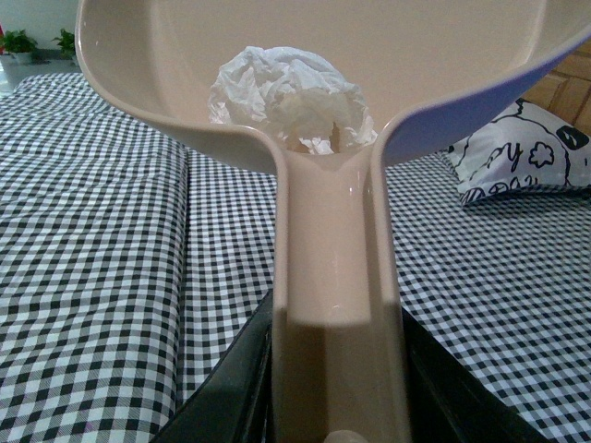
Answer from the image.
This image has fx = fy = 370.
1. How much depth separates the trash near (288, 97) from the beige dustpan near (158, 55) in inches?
2.3
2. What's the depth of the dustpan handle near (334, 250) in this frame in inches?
3.9
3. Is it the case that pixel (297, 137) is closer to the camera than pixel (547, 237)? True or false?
True.
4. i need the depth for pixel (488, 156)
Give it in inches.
33.9
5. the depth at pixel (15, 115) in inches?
38.6
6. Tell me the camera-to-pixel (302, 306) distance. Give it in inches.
3.4
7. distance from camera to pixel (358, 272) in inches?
3.7
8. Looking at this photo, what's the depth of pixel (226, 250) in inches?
26.5
